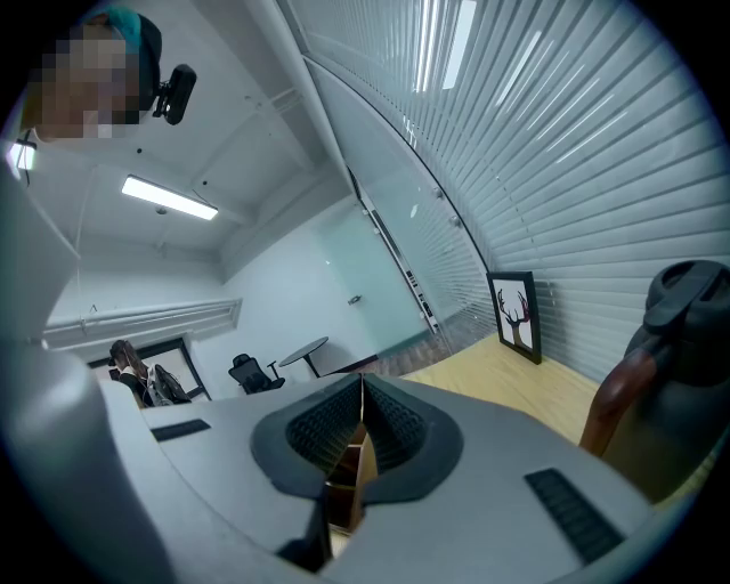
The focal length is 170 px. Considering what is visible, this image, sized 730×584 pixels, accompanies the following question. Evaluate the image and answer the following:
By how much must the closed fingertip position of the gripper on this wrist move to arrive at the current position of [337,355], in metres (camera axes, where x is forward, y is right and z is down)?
(2.590, -0.459, 1.016)

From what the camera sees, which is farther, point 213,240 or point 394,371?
point 213,240

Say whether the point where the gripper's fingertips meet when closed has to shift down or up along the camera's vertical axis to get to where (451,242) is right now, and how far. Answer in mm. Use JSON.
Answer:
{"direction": "up", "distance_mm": 223}

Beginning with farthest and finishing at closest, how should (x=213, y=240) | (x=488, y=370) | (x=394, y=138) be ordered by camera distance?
(x=213, y=240), (x=394, y=138), (x=488, y=370)

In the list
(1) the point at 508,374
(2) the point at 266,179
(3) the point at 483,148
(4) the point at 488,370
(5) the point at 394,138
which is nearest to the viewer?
(3) the point at 483,148

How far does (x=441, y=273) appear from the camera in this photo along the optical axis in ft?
2.642

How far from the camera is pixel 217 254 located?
3.057 m

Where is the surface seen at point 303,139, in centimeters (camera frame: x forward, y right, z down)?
(201.7, -92.5, -226.7)

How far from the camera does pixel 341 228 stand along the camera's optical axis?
2558 millimetres

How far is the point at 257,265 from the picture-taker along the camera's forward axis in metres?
2.856

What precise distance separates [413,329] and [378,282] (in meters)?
0.877

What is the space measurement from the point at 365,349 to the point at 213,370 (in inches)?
104.29

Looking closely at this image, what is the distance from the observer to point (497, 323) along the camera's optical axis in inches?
16.27

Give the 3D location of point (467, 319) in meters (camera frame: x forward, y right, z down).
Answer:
(0.762, 0.495, 0.146)

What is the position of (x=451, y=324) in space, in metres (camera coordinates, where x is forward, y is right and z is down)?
(1.096, 0.586, 0.236)

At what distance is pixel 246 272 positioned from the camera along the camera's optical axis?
2.901 m

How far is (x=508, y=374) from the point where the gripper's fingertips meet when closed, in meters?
0.406

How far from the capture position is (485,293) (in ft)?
1.578

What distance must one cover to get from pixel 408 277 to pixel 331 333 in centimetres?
148.6

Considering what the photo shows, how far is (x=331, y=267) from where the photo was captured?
8.579ft

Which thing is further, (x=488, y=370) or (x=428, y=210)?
(x=428, y=210)

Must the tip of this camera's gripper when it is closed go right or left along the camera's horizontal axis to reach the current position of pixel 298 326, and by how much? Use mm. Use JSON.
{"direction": "left", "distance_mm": 1127}

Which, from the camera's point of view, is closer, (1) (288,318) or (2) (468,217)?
(2) (468,217)

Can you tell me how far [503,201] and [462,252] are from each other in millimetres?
252

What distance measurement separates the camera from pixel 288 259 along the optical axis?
8.996ft

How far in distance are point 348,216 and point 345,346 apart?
2048 millimetres

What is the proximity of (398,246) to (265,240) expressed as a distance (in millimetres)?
2556
